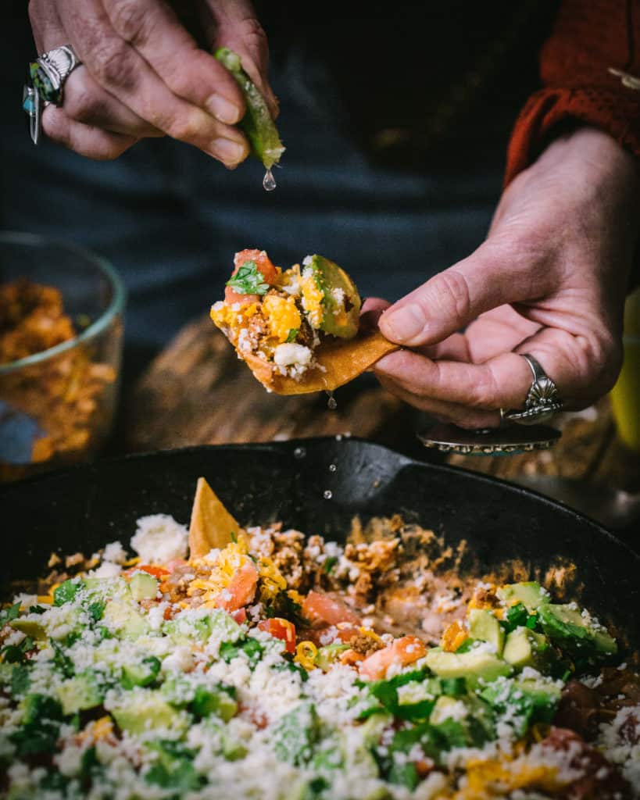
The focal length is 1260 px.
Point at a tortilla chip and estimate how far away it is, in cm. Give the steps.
Position in the image: (329, 364)
Endpoints: (260, 381), (399, 346)
Size in pixels = sqrt((399 - 260)^2 + (381 - 346)^2) = 143 px
Real size ≈ 5.4 cm
Depth = focal length * real size / size in pixels = 1260 * 5.4 / 143 = 47.6 cm
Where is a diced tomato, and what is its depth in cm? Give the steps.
Position in the image: (391, 657)
Endpoints: (360, 673), (422, 642)
Size in pixels = sqrt((422 - 360)^2 + (673 - 642)^2) = 69 px
Real size ≈ 2.5 cm
Depth = focal length * real size / size in pixels = 1260 * 2.5 / 69 = 45.7 cm
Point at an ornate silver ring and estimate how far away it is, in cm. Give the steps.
Position in the image: (46, 84)
Endpoints: (31, 140), (64, 44)
Size in pixels = sqrt((64 - 31)^2 + (140 - 44)^2) = 102 px
Real size ≈ 3.6 cm
Depth = focal length * real size / size in pixels = 1260 * 3.6 / 102 = 44.5 cm
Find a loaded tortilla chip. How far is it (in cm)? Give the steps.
Position in the image: (296, 323)
Endpoints: (227, 283), (371, 365)
Size in pixels = sqrt((371 - 227)^2 + (365 - 283)^2) = 166 px
Real size ≈ 6.0 cm
Depth = focal length * real size / size in pixels = 1260 * 6.0 / 166 = 45.5 cm
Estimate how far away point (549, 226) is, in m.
0.518
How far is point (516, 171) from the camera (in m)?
0.577
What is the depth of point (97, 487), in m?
0.524
